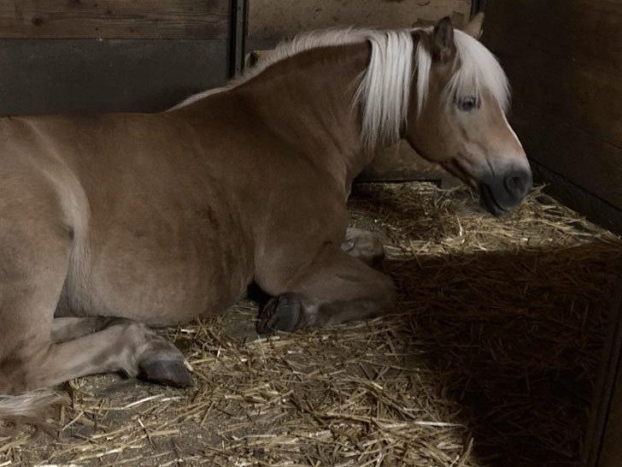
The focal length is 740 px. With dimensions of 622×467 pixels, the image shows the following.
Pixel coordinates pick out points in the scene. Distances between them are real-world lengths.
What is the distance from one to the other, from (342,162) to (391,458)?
4.48 ft

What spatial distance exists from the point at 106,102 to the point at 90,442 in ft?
9.31

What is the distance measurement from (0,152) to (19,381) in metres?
0.75

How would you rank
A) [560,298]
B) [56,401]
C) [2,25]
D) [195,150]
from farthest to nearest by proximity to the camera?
[2,25], [560,298], [195,150], [56,401]

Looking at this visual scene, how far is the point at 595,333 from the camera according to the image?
3232 mm

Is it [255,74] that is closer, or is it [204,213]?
[204,213]

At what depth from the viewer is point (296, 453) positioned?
2.34 m

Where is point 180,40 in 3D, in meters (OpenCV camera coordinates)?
(-0.84, -1.25, 4.65)

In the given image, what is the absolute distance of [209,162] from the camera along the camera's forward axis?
9.41ft

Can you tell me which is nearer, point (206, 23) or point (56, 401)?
point (56, 401)

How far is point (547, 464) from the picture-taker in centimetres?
239

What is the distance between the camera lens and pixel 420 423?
2509 millimetres

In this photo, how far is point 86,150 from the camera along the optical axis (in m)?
2.58

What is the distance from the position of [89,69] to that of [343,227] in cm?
226

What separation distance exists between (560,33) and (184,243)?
2.78 metres

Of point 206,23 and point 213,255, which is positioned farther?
point 206,23

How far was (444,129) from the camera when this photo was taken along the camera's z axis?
321 centimetres

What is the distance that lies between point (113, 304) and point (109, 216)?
0.33 meters

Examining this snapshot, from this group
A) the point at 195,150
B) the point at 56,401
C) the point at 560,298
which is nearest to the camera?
the point at 56,401

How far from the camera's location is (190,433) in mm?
2390

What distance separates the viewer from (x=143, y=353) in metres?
2.59

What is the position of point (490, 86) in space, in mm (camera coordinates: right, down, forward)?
(746, -616, 3144)

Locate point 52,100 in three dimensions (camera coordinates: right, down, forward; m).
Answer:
(-1.64, -0.84, 4.50)
